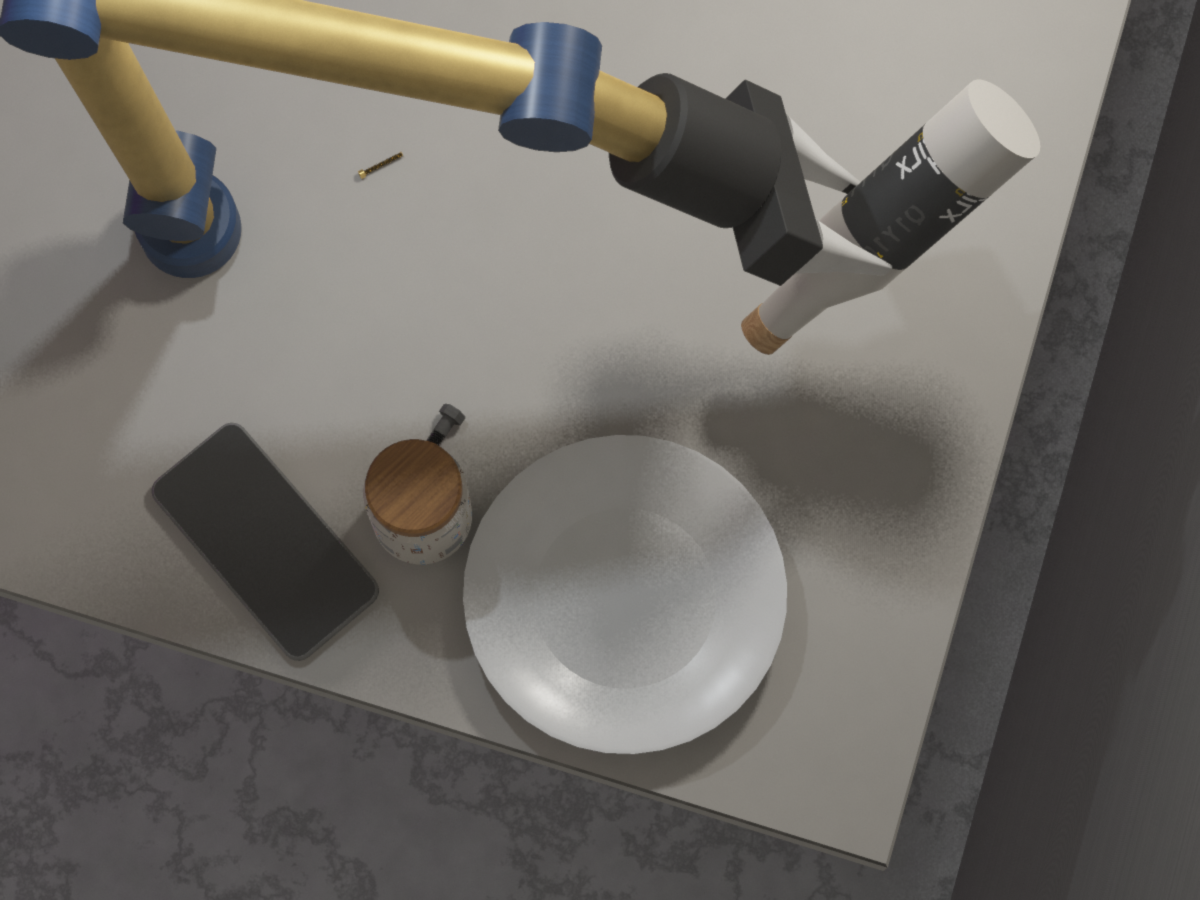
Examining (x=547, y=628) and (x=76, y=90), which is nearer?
(x=76, y=90)

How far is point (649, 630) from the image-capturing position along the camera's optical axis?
169.8cm

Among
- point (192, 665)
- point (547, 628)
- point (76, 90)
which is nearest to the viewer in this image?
point (76, 90)

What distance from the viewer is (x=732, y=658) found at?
168.5 cm

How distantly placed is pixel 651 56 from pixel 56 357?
46.3 centimetres

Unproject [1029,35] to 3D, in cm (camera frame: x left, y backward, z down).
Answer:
(-30.3, -180.5, -29.2)

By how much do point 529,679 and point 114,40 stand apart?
507mm

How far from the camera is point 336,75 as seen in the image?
1.420 m

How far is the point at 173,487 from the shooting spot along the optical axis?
171.6 cm

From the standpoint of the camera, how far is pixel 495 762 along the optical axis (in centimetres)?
252.8

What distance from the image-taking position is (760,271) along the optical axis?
5.021 ft

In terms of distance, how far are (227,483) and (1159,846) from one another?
65.0 cm

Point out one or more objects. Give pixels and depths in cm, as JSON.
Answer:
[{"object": "bolt", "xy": [446, 423], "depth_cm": 172.3}]

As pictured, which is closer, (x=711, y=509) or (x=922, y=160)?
(x=922, y=160)

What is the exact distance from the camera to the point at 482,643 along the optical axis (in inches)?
66.03

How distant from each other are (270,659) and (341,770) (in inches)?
33.40

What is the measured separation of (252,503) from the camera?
1.713 metres

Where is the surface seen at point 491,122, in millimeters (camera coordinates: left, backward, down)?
(76, -1788, -229)
